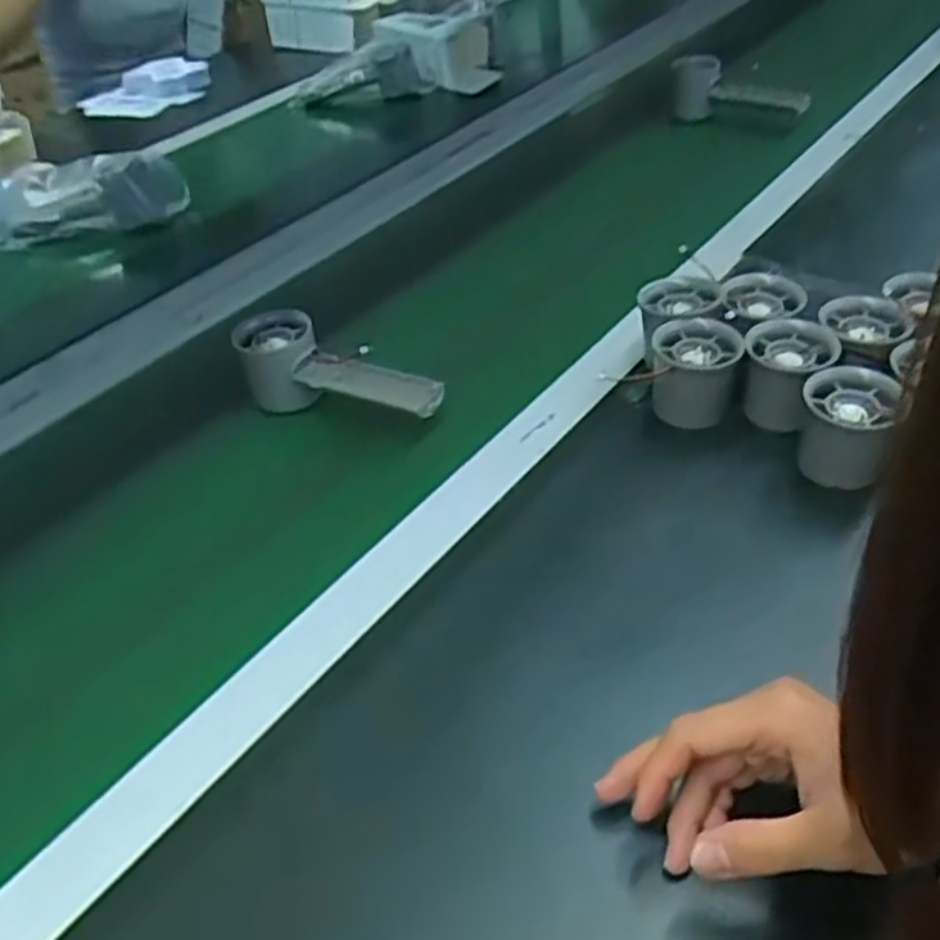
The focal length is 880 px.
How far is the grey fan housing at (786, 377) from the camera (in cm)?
55.6
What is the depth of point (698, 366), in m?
0.538
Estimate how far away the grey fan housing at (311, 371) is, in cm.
60.6
